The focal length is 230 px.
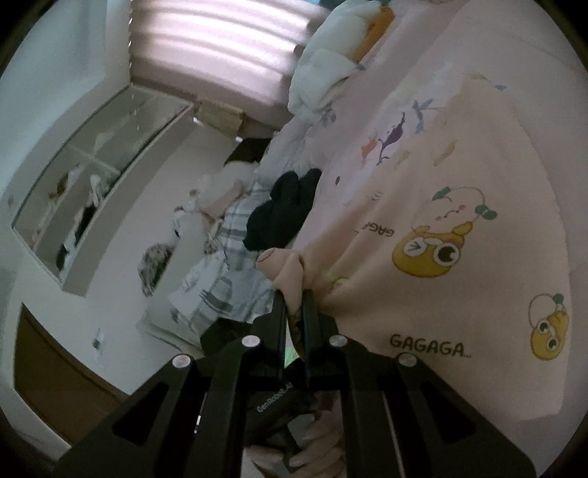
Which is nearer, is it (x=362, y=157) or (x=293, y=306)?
(x=293, y=306)

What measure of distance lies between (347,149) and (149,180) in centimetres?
139.4

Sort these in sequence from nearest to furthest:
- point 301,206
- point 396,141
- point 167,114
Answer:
point 396,141 < point 301,206 < point 167,114

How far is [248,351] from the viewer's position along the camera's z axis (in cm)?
7.0

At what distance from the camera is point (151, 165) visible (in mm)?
1256

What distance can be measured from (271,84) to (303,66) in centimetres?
84.5

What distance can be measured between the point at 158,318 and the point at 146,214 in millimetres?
709

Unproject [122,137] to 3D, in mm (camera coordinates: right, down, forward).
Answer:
(-1205, -723, 1121)

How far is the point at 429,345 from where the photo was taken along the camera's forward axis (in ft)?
0.27

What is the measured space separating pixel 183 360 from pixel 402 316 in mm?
100

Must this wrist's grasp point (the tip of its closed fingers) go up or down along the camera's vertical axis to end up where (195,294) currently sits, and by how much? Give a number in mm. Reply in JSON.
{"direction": "down", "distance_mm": 169}

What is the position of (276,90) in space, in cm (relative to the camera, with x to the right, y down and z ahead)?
(-12.2, -98.8, 125.2)

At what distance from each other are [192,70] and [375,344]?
186.0cm

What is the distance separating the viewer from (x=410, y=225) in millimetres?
128

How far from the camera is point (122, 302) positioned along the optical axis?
101.4 cm

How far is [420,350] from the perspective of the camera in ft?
0.28

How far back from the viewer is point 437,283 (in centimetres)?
9.7

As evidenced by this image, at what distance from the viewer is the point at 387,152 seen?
0.29m

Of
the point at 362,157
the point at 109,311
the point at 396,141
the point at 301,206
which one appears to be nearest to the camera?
the point at 396,141

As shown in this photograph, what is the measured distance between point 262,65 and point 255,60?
2.45 inches

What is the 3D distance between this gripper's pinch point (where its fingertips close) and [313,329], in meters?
0.05

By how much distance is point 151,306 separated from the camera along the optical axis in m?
0.93

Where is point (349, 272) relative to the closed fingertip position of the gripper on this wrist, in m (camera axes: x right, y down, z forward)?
(0.033, -0.017, 0.008)

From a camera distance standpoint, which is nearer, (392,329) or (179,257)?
(392,329)

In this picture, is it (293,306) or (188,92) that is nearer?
(293,306)

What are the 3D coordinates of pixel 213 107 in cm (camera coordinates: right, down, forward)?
(-56.5, -92.3, 131.0)

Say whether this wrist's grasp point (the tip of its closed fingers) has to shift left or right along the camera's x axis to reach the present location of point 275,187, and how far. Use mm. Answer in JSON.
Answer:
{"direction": "left", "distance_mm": 63}
